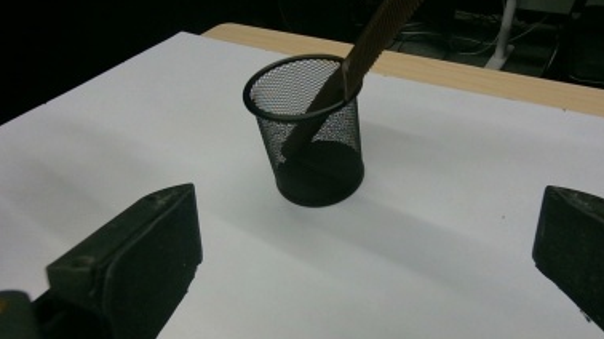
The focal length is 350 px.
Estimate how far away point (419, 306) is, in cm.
23.2
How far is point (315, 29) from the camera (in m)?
1.703
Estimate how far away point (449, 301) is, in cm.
23.2
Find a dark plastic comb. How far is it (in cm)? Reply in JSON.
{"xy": [405, 2], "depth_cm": 19.7}
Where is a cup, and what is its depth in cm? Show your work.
Position in the image: (317, 171)
Endpoints: (287, 57), (343, 199)
Span in the image = √((343 - 287)² + (199 - 57)²) = 153 px
Actual span ≈ 12.7 cm
Distance from the camera = focal length × actual span / span in the image = 350 × 12.7 / 153 = 29.1 cm
